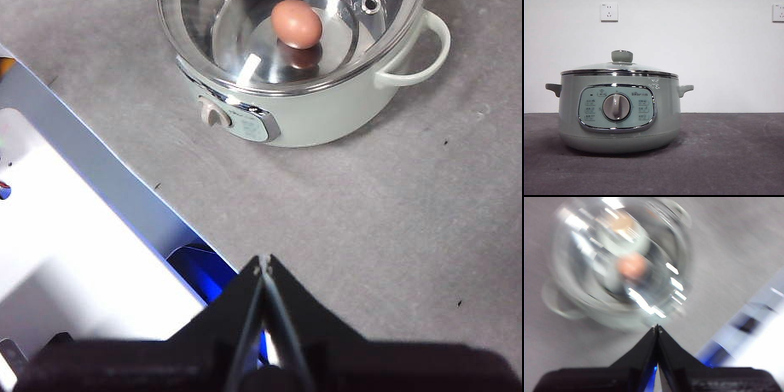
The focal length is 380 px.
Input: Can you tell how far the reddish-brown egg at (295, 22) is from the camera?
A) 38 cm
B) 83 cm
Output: A) 38 cm
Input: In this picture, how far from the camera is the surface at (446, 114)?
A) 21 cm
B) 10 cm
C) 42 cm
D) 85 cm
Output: C) 42 cm
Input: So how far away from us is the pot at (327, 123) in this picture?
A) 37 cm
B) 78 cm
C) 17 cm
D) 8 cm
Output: A) 37 cm
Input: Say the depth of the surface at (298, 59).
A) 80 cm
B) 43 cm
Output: B) 43 cm
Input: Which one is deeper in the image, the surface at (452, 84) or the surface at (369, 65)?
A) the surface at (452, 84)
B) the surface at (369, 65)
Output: A) the surface at (452, 84)
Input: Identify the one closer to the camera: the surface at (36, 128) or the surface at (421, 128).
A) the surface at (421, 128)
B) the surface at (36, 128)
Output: A) the surface at (421, 128)
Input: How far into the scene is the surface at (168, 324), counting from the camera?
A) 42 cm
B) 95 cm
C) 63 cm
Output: A) 42 cm
